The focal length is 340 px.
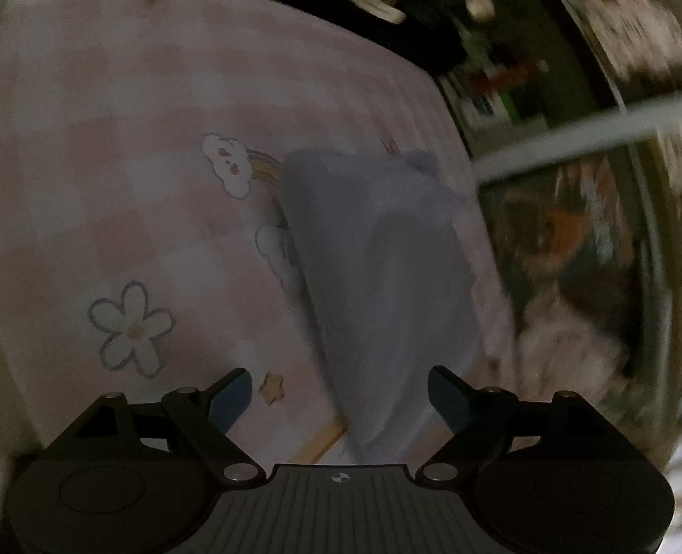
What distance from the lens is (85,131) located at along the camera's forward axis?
0.111 metres

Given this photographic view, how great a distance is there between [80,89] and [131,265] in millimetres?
94

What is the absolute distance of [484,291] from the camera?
0.422m

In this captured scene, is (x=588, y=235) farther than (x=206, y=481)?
Yes

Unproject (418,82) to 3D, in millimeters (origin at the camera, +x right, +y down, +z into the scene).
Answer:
(111, -283, 428)

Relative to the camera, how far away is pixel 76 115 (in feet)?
0.351

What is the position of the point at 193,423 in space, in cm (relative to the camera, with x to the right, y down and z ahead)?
(-3.8, 3.7, 7.5)

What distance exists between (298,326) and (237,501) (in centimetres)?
13.4

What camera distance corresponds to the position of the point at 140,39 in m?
0.133

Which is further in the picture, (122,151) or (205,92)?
(205,92)

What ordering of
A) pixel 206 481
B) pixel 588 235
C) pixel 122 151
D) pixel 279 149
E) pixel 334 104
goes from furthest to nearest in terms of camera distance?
pixel 588 235
pixel 334 104
pixel 279 149
pixel 122 151
pixel 206 481

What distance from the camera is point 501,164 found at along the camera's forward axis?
47.6 cm

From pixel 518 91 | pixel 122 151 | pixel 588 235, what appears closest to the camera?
pixel 122 151

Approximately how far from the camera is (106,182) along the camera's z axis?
118mm

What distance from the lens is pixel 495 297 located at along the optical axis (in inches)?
18.05

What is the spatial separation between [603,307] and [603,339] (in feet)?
0.206

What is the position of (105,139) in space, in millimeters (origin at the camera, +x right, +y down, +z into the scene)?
(-107, -64, 118)

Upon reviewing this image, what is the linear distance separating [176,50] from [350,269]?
0.169 meters

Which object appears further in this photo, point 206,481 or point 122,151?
point 122,151

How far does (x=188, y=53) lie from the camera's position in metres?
0.157

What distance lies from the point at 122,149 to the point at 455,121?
56.1 cm

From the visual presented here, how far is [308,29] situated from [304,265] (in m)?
0.235

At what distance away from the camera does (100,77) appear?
0.116m
